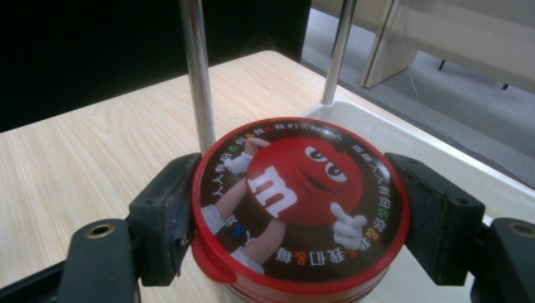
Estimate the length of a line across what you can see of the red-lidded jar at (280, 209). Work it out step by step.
Actual size ≈ 6.3 cm
Edge pixels: (193, 209), (408, 209)
Size in pixels = 408 − 193 = 215 px
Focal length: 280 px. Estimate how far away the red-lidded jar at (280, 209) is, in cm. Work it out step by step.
Depth = focal length × actual size / size in pixels = 280 × 6.3 / 215 = 8.2 cm
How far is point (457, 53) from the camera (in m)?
1.433
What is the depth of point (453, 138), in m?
1.507
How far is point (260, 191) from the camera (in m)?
0.081
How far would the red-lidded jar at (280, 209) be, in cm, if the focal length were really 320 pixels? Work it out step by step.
Depth = focal length × actual size / size in pixels = 320 × 6.3 / 215 = 9.4 cm
